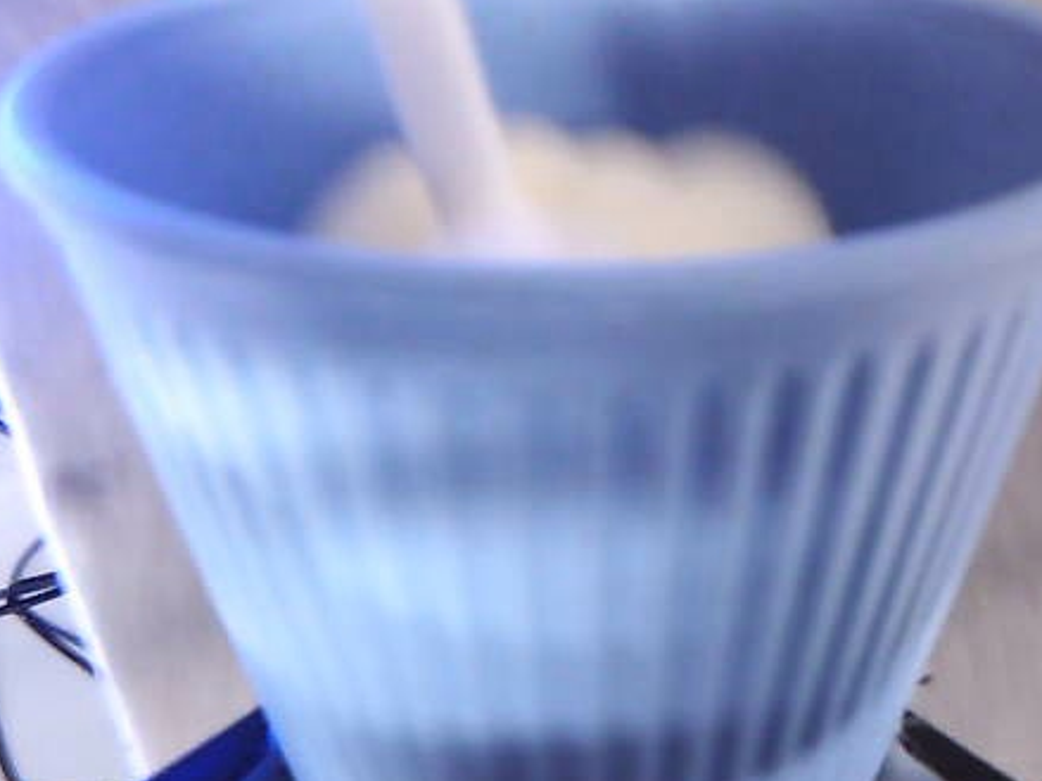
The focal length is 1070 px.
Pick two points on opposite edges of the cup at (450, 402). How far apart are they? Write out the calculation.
True size: about 7.4 cm
Endpoints: (40, 219), (942, 622)
Size in the image = sqrt((942 - 40)^2 + (622 - 219)^2) = 988 px
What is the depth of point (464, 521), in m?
0.067
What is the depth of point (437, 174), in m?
0.114
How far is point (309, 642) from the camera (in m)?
0.079
